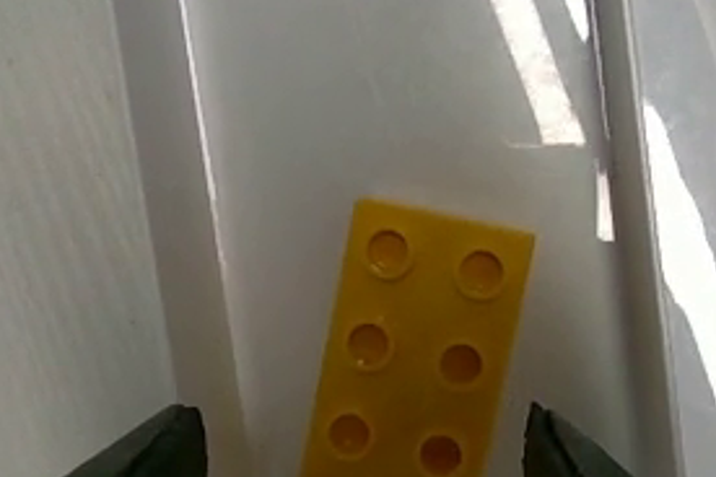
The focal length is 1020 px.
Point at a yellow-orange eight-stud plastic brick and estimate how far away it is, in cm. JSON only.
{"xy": [424, 322], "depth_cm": 17.4}
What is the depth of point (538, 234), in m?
0.191
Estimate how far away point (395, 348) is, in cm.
17.4
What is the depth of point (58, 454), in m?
0.208
